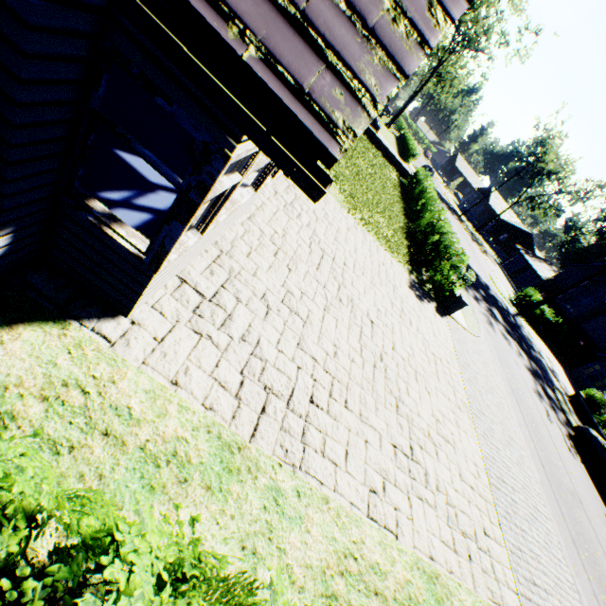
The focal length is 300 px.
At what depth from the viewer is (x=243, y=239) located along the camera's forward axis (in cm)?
641

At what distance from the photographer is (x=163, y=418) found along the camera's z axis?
346cm

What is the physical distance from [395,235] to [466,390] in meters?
8.02

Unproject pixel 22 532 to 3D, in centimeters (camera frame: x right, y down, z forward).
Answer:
(-127, 104, 137)

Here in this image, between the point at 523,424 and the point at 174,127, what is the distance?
51.0ft

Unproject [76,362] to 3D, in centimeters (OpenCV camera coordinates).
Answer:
(-239, 62, 320)

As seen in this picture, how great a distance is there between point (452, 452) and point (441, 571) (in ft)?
9.12

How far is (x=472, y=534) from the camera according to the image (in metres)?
6.06

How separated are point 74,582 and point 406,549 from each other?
5137mm

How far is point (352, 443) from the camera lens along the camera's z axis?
5242 millimetres

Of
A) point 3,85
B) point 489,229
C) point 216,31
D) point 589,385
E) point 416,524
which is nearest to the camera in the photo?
point 216,31

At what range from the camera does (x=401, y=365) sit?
798cm

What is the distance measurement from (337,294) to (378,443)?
143 inches

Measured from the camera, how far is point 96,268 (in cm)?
343

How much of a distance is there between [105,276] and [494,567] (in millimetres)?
8549

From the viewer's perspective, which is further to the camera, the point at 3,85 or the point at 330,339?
the point at 330,339

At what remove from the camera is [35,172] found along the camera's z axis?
2.53 metres

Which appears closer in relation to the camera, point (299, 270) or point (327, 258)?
point (299, 270)

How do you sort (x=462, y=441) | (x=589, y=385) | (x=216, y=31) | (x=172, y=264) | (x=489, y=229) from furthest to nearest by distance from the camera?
(x=489, y=229) → (x=589, y=385) → (x=462, y=441) → (x=172, y=264) → (x=216, y=31)

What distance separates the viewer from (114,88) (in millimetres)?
6270

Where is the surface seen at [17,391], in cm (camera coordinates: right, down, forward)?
(-261, 81, 277)

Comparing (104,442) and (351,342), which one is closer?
(104,442)

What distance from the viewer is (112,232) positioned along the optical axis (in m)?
3.12
